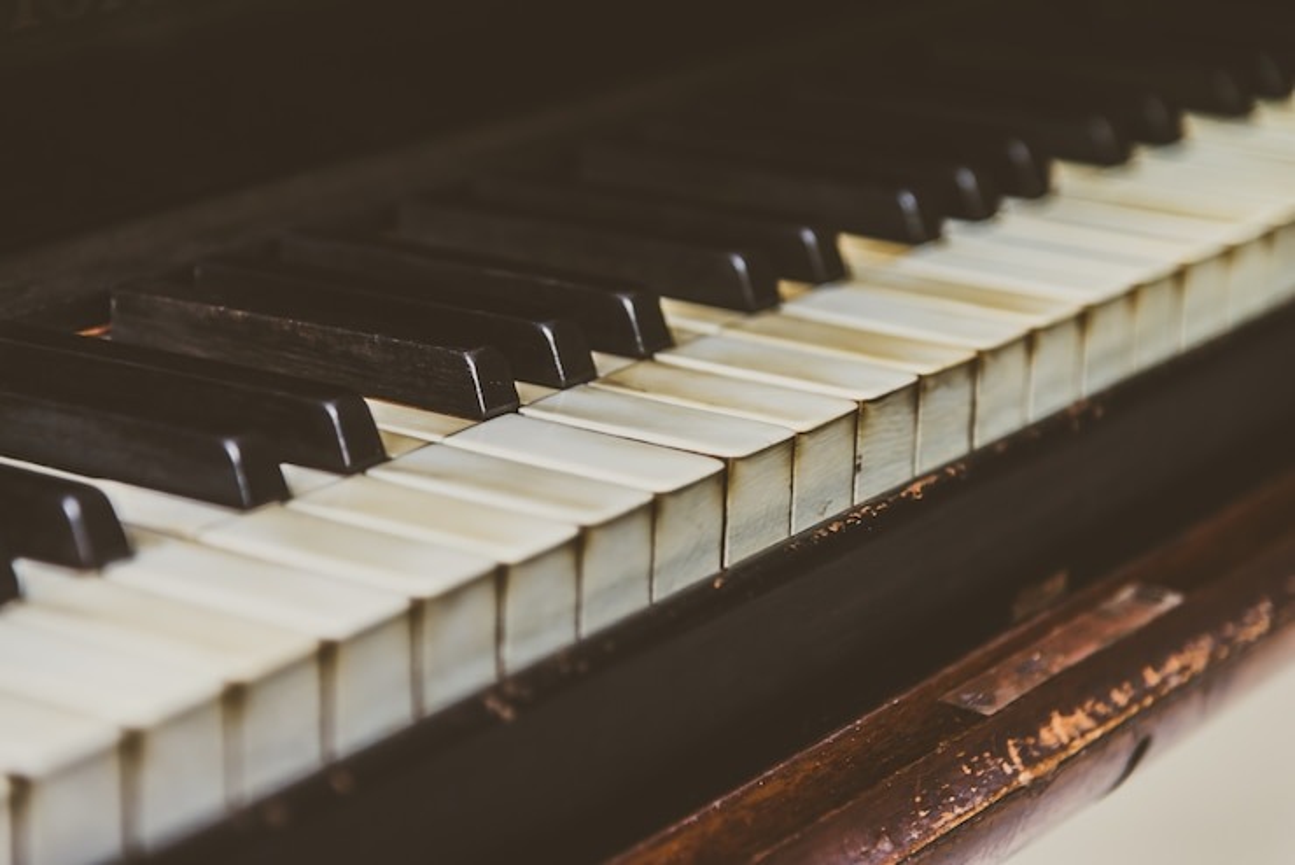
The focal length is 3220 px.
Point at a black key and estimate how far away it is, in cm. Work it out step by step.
Location: (319, 342)
Opposite edges: (112, 300), (515, 387)
Apparent span = √((515 - 112)² + (387 - 300)²) = 412 px
Physical span ≈ 8.2 cm
Depth = focal length · physical span / apparent span = 3220 · 8.2 / 412 = 64.1 cm
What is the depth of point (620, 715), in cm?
59.4
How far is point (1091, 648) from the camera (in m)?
0.688
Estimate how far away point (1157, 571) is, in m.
0.738
